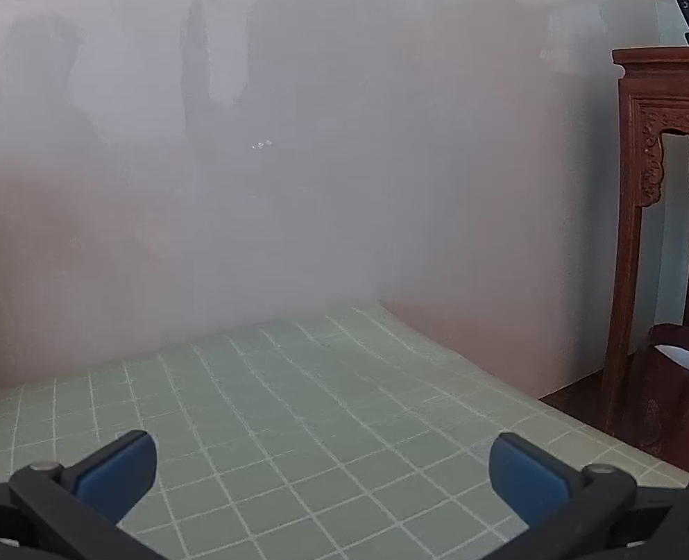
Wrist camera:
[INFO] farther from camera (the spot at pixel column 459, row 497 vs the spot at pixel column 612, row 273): the spot at pixel column 612, row 273
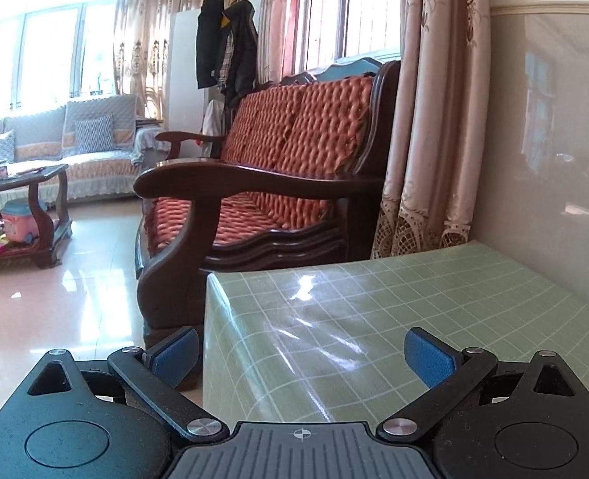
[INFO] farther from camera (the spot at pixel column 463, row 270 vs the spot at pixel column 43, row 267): the spot at pixel column 43, row 267
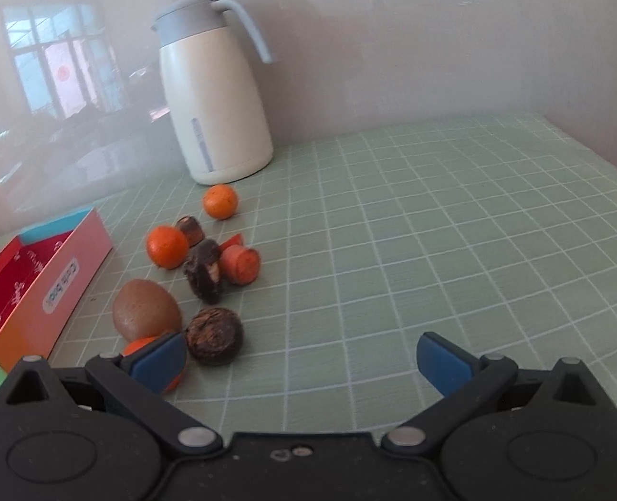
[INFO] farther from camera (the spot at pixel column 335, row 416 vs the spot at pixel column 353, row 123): the spot at pixel column 353, row 123
